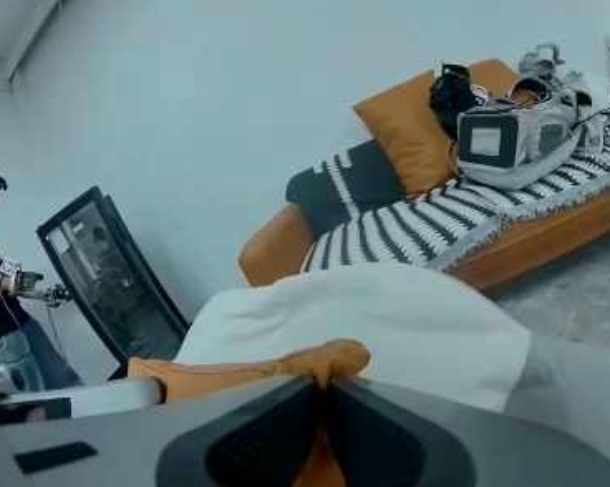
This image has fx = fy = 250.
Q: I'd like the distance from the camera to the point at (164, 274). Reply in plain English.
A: Depth: 162.1 cm.
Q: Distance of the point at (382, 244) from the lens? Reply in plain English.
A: Maybe 68.7 cm.
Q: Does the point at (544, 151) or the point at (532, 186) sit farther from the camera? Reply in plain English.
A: The point at (532, 186) is more distant.
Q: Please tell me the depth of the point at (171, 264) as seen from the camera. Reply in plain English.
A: That's 158.2 cm.
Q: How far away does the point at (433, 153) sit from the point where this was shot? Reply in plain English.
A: Around 83.2 cm.
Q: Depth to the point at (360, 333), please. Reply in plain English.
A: 21.2 cm from the camera.
